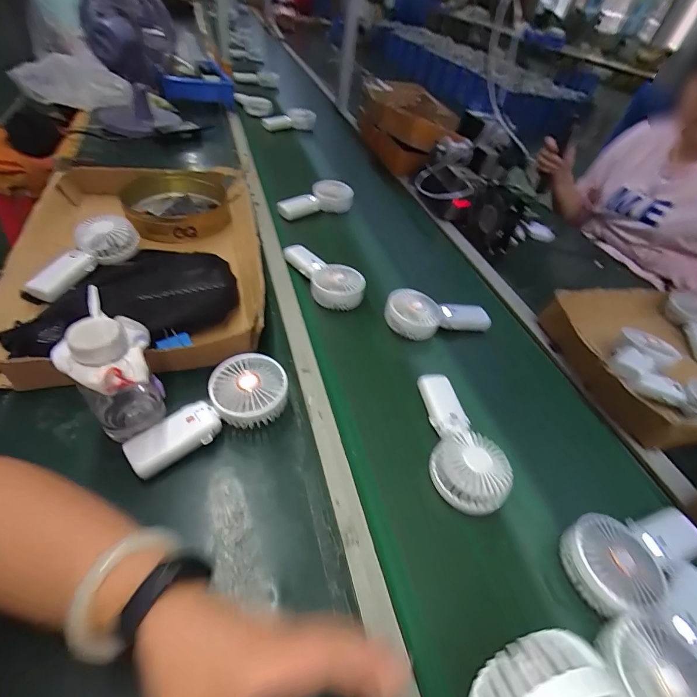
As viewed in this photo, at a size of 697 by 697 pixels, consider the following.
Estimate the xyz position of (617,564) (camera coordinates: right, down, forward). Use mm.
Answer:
(266, 213, 368)

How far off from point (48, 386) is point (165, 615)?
34.9 centimetres

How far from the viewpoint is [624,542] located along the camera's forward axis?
15.14 inches

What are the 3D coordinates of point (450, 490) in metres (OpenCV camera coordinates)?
(0.114, 0.158, 0.414)

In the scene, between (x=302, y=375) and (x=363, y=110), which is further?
(x=363, y=110)

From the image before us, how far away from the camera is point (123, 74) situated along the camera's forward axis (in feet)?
2.772

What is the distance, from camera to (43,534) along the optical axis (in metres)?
0.263

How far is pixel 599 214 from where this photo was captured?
106.3 centimetres

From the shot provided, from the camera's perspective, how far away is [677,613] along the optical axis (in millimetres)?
357

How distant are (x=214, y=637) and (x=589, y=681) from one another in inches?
8.29

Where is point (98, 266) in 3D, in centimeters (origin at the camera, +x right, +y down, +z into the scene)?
(-38.1, -12.5, 56.8)

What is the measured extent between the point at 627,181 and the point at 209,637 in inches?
51.29

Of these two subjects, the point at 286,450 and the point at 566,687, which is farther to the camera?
the point at 286,450

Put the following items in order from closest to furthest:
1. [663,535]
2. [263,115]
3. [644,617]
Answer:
1. [644,617]
2. [663,535]
3. [263,115]

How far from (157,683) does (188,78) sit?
1295 mm

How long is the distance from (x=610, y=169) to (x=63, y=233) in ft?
4.522

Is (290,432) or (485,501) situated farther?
(290,432)

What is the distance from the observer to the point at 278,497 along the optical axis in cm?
39.7

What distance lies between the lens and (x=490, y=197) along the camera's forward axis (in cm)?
83.6

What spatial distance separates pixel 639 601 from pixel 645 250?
0.927m

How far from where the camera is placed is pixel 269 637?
0.222 metres

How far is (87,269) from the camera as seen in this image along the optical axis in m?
0.546

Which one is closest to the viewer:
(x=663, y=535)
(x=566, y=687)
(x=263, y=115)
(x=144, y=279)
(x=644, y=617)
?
(x=566, y=687)
